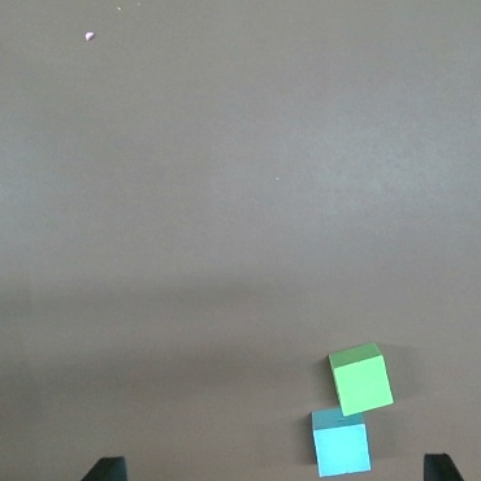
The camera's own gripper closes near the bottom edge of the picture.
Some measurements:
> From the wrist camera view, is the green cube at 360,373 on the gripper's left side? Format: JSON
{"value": false}
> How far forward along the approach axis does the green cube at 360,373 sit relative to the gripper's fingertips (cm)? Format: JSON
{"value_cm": 39.9}
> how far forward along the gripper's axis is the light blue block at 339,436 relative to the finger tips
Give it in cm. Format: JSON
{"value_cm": 40.4}
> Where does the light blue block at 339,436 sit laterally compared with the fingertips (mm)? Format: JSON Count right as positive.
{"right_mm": 49}
